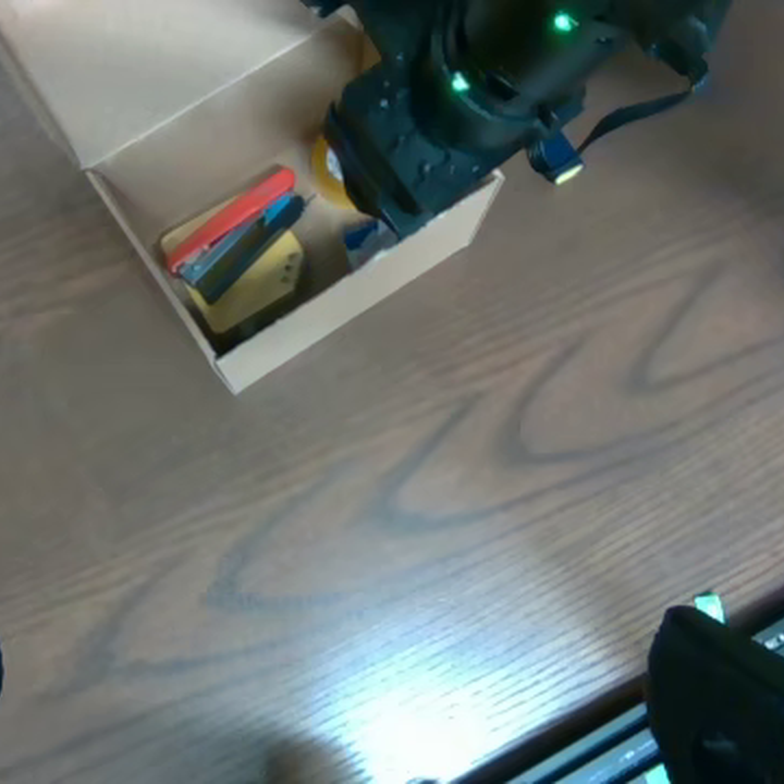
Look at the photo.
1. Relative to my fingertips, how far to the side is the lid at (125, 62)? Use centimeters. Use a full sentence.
With respect to the gripper tips, the lateral displacement of the lid at (125, 62) is 11.2 cm left.
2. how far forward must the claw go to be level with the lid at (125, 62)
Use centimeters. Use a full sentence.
Ignoring sideways offset, the lid at (125, 62) is ahead of the fingertips along the gripper's axis by 38.4 cm.
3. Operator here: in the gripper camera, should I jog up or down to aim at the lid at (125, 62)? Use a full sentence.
For pointing at the lid at (125, 62), the required shift in the wrist image is up.
